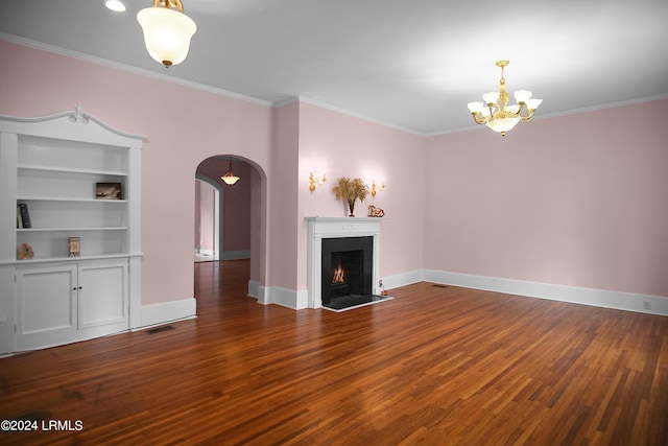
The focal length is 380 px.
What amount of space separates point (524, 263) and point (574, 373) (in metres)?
3.55

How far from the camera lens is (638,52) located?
394cm

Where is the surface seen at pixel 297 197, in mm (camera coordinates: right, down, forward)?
(-530, -369, 5562)

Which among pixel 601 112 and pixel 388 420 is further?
pixel 601 112

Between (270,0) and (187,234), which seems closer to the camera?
(270,0)

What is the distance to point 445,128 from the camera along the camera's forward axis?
24.7ft

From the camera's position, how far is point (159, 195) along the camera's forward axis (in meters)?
4.67

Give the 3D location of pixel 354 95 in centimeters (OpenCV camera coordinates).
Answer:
(29, -184, 545)

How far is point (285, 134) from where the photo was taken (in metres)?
5.71

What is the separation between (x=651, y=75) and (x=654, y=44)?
1091 millimetres

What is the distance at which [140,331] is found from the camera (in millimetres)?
4387

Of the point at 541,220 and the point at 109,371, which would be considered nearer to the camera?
the point at 109,371

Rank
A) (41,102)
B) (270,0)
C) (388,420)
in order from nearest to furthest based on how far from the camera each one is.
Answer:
(388,420) < (270,0) < (41,102)

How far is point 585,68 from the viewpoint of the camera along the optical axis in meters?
4.38

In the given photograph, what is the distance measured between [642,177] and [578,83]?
1867 millimetres

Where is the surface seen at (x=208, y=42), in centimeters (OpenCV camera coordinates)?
(-126, -181, 379)

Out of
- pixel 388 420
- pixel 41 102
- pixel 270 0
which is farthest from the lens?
pixel 41 102

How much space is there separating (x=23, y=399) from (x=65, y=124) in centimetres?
266

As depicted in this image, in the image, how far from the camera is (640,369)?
343 centimetres

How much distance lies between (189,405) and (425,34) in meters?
3.72

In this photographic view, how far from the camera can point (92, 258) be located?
13.5 ft

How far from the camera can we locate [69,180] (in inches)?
164

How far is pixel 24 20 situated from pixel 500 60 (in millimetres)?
4668
